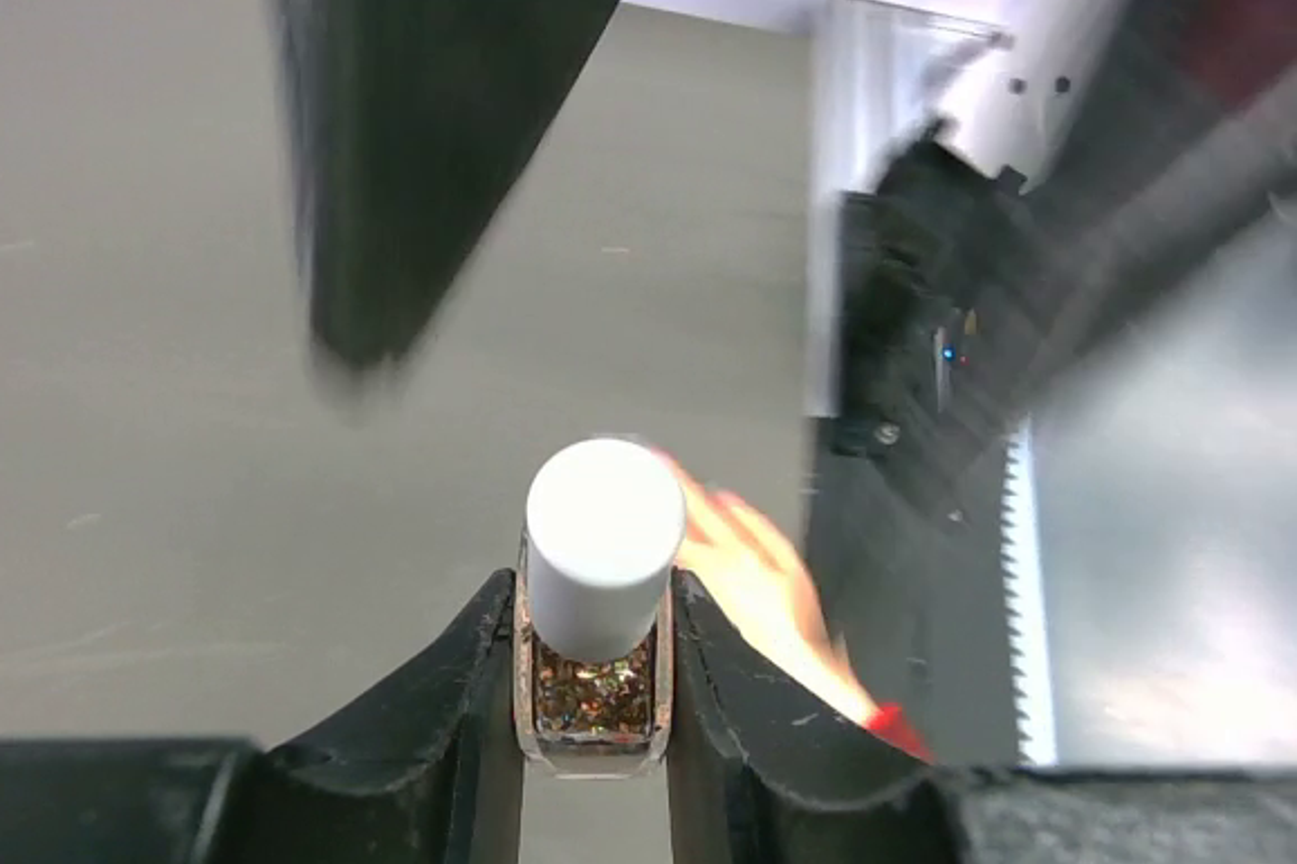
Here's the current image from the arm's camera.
Please tell me the depth of the white cap as seen from the camera. Round it.
=> roughly 9 centimeters
Is the white cap's width under 3 centimeters?
=> yes
